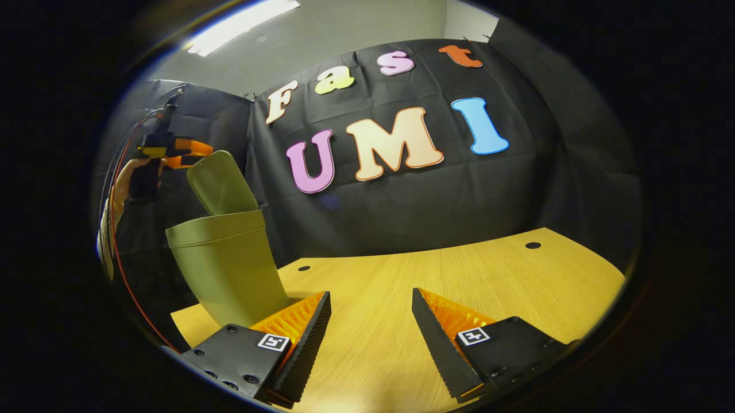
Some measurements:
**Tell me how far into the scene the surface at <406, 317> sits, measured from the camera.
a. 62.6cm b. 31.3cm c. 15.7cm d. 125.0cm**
b. 31.3cm

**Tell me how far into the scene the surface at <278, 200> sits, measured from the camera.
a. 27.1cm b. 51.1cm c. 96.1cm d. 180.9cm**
c. 96.1cm

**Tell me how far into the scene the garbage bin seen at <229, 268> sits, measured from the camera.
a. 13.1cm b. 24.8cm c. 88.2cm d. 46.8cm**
b. 24.8cm

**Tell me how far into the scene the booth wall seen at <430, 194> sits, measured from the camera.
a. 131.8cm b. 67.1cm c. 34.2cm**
b. 67.1cm

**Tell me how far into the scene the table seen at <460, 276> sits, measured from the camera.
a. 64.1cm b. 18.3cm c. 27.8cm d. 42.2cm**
d. 42.2cm

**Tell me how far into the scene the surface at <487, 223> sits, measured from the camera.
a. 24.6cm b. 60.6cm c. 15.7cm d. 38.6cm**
b. 60.6cm

